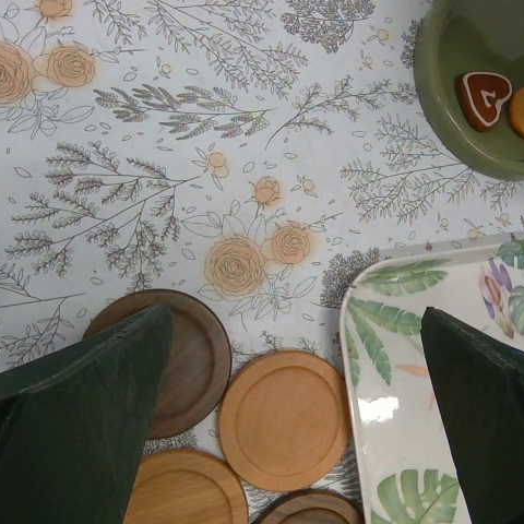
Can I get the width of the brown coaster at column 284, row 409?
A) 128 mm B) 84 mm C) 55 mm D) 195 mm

B

